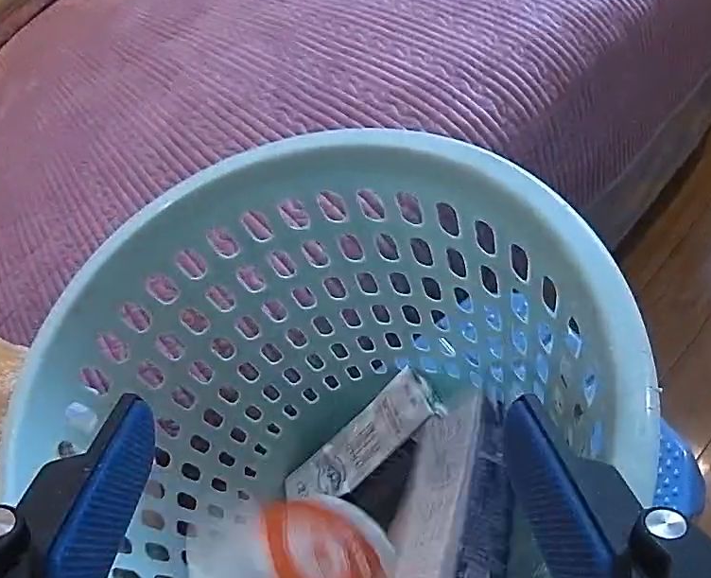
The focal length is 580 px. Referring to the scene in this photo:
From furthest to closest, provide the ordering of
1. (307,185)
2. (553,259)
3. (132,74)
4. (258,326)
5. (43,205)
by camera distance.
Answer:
1. (132,74)
2. (43,205)
3. (258,326)
4. (307,185)
5. (553,259)

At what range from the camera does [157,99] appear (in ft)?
2.283

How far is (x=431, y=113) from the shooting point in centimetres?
51.0

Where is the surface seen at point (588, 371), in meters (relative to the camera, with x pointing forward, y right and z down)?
(0.199, 0.085, 0.030)

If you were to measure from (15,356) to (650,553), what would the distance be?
1.059 ft

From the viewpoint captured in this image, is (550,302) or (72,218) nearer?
(550,302)

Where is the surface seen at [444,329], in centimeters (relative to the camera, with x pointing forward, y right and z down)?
(34.2, 5.3, 2.4)

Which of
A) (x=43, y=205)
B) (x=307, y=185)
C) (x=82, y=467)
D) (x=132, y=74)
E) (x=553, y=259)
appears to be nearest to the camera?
(x=82, y=467)

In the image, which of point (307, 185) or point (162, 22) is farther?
point (162, 22)

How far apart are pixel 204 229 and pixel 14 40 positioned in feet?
4.398

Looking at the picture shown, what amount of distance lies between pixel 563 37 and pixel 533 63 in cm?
5.3

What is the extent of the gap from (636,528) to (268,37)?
721 millimetres

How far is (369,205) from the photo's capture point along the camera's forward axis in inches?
11.07

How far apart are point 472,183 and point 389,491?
0.689 ft

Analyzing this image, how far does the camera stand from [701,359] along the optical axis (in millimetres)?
790

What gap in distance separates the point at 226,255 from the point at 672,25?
24.21 inches

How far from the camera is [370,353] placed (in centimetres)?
38.4

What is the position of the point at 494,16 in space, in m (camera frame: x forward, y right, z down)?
(0.560, 0.151, -0.288)

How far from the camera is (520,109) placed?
50.9cm

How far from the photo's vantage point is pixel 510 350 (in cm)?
30.2

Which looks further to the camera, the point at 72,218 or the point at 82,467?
the point at 72,218

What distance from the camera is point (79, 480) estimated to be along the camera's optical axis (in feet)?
0.293

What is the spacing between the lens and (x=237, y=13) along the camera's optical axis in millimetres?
761
